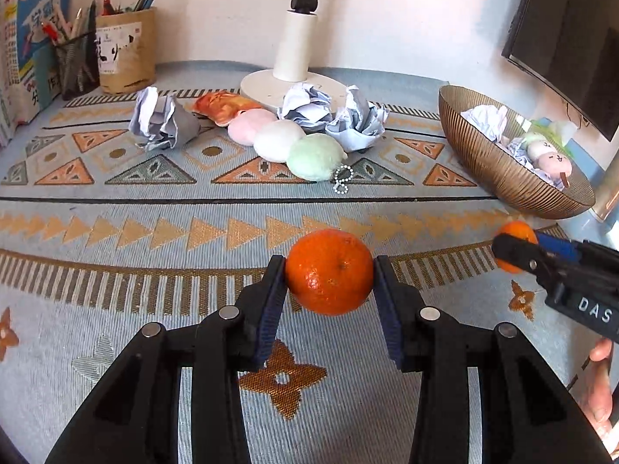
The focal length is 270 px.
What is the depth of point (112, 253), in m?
0.129
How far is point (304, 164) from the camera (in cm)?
20.6
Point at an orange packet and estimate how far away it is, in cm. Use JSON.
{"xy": [220, 105], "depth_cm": 24.1}
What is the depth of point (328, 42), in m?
0.395
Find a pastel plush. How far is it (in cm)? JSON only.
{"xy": [315, 157], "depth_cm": 20.8}
